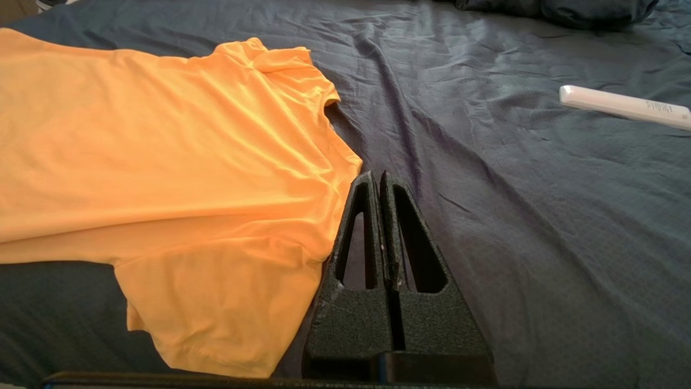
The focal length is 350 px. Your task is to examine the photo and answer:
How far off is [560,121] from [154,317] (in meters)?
0.527

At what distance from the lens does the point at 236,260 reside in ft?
1.009

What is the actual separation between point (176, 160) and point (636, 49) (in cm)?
86.8

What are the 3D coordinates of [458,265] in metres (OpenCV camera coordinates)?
(0.093, 0.057, 0.289)

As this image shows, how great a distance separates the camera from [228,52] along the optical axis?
1.816 ft

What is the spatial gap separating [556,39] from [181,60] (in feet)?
2.433

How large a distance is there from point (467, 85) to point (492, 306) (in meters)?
0.381

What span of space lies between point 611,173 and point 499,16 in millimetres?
613

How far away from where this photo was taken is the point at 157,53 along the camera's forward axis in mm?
573

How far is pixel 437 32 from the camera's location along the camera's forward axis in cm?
74.4

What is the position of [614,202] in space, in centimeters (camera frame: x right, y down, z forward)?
(26.6, 0.7, 34.0)

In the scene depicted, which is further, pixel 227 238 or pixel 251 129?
pixel 251 129

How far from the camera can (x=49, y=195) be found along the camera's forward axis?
13.36 inches

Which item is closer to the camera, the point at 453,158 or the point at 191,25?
the point at 453,158

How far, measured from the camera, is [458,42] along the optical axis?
70.4 centimetres

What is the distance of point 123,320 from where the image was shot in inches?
11.98

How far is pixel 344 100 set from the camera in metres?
0.488

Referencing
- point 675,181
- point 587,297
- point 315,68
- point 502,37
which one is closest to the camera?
point 587,297

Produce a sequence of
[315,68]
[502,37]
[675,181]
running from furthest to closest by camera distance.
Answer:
[502,37] → [315,68] → [675,181]

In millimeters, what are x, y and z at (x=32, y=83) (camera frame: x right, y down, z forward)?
(-430, -154, 469)

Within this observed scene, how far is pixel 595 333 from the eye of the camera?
261 millimetres

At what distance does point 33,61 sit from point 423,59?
0.620m

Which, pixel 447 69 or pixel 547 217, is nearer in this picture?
pixel 547 217
